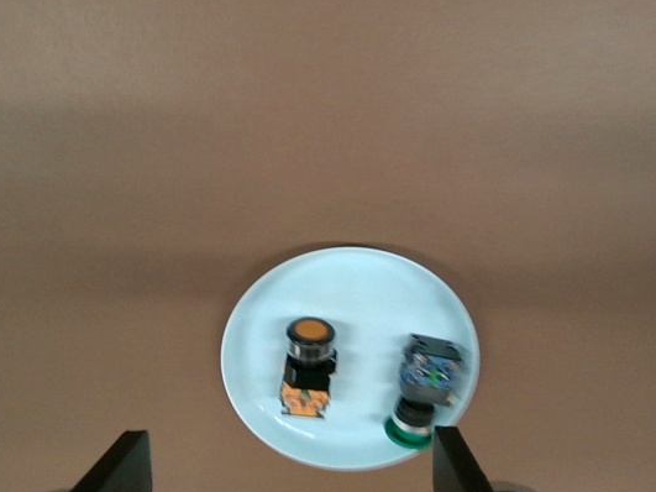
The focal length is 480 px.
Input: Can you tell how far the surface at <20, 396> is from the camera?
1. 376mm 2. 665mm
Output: 1
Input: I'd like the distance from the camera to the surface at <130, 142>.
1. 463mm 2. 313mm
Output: 2
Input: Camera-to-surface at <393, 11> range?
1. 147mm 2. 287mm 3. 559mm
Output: 2
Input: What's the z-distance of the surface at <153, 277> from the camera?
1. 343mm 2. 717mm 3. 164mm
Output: 1
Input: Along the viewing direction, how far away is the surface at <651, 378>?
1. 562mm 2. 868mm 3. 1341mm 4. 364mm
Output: 4
